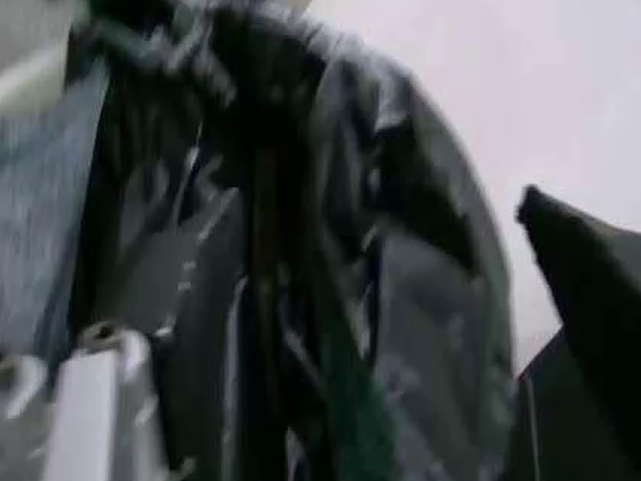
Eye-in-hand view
Given the surface at 117,11 and the surface at 17,181, the farther one from the lens is the surface at 117,11.
The camera sees the surface at 159,34 at a depth of 0.242 m.
The surface at 213,99 sits 0.260 m from the camera.
The surface at 133,3 appears at a camera distance of 0.228 m.
From the lens, the surface at 163,87 is about 0.249 m away.
From the lens, the surface at 191,22 is about 0.242 m away.
Between the surface at 159,34 and the surface at 133,3, the distance is 0.017 m.
